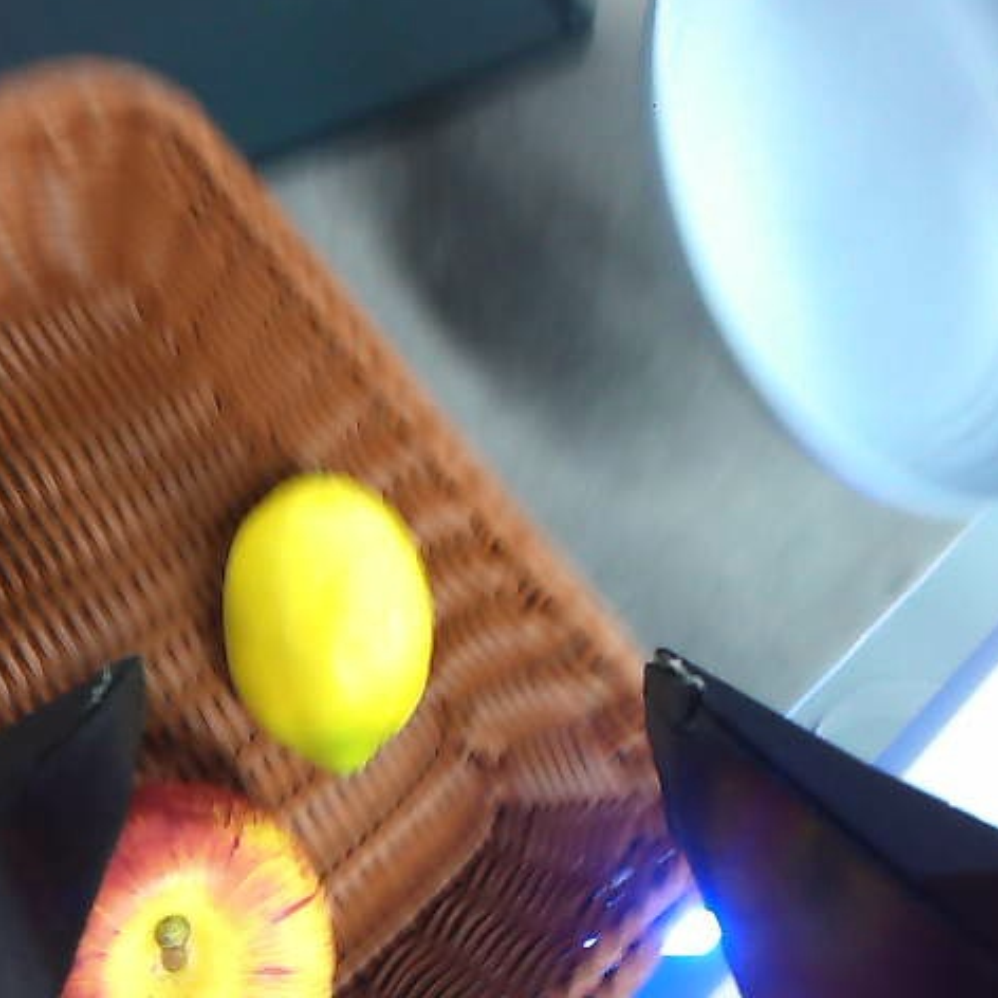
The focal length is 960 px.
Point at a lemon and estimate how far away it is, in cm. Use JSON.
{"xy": [330, 614], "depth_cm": 24.3}
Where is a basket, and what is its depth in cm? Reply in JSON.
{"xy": [172, 404], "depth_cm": 31.2}
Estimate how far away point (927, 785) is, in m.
0.36
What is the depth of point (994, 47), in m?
0.31
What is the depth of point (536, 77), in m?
0.42
